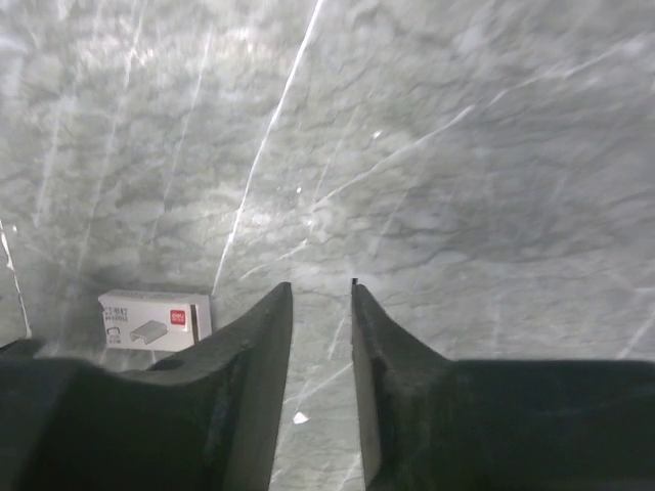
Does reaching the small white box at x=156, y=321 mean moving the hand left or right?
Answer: left
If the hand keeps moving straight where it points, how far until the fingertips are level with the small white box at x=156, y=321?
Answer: roughly 0.026 metres
